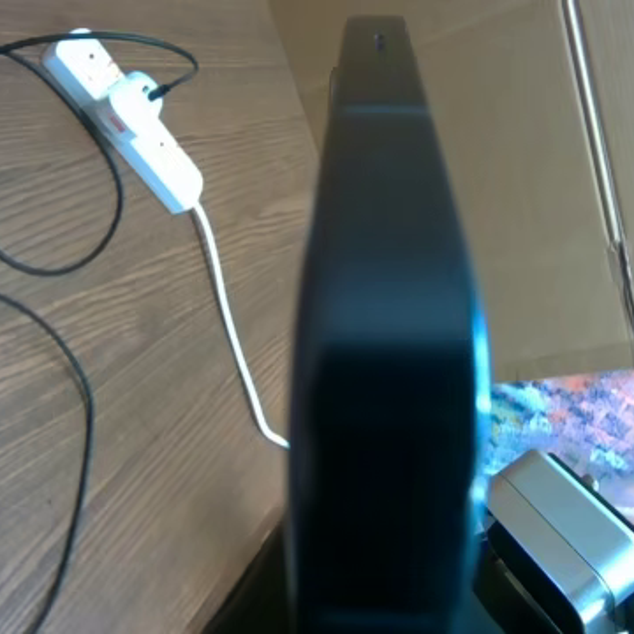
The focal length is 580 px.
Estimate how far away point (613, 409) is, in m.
1.007
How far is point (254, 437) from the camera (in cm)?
71.5
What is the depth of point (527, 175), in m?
0.905
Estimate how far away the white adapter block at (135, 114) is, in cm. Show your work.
Real span ≈ 5.8 cm
Endpoints: (108, 138), (151, 100)
Apparent span = √((151 − 108)² + (138 − 100)²) = 57 px
Distance = focal length × real span / apparent span = 580 × 5.8 / 57 = 59.0 cm
